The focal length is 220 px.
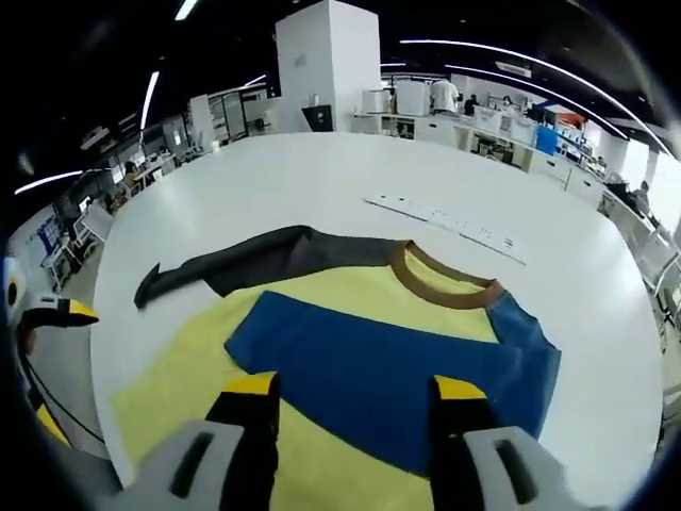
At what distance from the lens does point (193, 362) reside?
0.17 meters

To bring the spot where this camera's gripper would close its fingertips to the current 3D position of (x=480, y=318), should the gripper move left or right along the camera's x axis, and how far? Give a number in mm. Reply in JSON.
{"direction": "right", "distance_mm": 118}

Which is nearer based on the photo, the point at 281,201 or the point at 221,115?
the point at 281,201

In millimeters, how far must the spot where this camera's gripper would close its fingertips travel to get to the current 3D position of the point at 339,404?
51

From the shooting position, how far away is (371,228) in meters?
0.32

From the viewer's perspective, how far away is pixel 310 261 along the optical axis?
267mm

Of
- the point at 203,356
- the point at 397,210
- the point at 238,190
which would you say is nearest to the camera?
the point at 203,356

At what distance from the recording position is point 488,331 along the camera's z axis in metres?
0.18

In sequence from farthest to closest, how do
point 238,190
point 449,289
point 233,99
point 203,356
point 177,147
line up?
point 233,99
point 177,147
point 238,190
point 449,289
point 203,356

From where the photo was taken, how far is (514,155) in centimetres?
291.7

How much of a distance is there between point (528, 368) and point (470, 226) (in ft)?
0.78

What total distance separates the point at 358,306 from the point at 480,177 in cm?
51.8

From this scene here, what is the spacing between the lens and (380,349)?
0.18 m

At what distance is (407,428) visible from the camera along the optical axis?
5.14 inches

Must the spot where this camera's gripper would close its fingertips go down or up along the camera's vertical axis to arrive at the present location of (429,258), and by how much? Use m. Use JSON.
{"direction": "up", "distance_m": 0.074}

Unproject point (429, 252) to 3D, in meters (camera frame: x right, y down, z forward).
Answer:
(0.100, -0.026, 0.274)

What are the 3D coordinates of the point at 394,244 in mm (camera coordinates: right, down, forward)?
(56, -37, 282)

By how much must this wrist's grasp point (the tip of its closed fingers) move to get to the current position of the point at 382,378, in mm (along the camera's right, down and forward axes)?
(14, 27, 34)

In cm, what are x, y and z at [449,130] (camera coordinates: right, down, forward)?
(91.1, -131.8, 161.8)

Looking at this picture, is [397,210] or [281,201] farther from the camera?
[281,201]

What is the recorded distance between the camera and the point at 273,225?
0.34 m

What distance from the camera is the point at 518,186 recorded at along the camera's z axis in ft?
1.51

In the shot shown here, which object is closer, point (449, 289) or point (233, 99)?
point (449, 289)

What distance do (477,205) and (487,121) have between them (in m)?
1.84

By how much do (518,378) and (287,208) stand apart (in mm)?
415

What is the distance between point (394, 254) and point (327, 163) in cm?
43.3

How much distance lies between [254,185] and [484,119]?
6.615 ft
